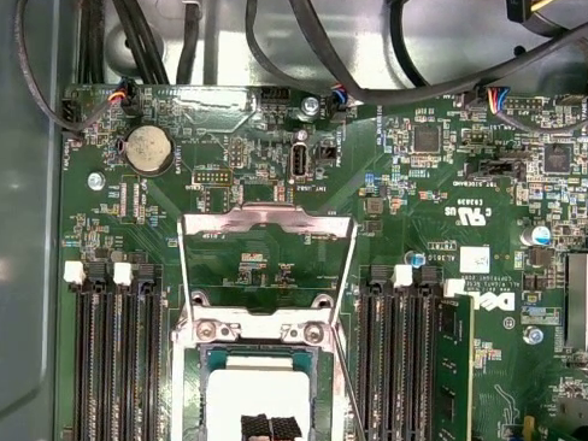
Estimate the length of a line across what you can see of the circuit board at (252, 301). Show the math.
Physical size ≈ 22.3 cm
Endpoints: (58, 298), (564, 306)
Apparent size = √((564 − 58)² + (306 − 298)²) = 506 px
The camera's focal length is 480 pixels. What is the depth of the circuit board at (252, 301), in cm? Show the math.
Distance from the camera = focal length × physical size / apparent size = 480 × 22.3 / 506 = 21.2 cm
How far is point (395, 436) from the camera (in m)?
0.206
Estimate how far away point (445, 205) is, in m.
0.210
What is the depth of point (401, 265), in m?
0.193
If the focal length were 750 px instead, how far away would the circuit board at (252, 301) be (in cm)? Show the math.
Distance from the camera = focal length × physical size / apparent size = 750 × 22.3 / 506 = 33.1 cm
